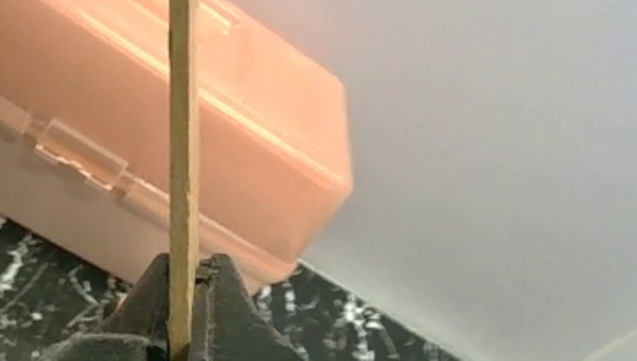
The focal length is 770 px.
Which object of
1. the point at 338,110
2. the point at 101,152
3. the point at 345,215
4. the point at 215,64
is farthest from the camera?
the point at 345,215

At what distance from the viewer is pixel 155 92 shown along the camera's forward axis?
567mm

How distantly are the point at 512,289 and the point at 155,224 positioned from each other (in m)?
0.52

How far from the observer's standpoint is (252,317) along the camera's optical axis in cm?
10.6

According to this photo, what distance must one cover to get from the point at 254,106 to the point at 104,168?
0.423 feet

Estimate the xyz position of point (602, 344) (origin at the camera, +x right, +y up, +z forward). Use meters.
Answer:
(0.360, -0.210, 1.024)

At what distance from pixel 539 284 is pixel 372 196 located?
0.25 metres

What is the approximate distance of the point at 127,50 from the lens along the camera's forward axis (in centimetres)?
55.3

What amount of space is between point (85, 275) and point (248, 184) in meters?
0.18

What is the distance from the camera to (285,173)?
0.61 meters

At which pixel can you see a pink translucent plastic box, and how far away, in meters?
(80, 83), 0.556 meters

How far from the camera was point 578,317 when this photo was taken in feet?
3.27

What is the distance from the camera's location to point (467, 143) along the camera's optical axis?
0.84 meters

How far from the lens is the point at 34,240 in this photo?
0.65 metres

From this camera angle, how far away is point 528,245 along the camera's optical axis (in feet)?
3.04

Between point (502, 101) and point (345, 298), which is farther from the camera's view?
point (345, 298)

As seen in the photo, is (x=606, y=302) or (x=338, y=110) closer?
(x=338, y=110)

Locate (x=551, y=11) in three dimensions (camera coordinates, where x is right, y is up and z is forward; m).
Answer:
(0.219, 0.161, 0.757)
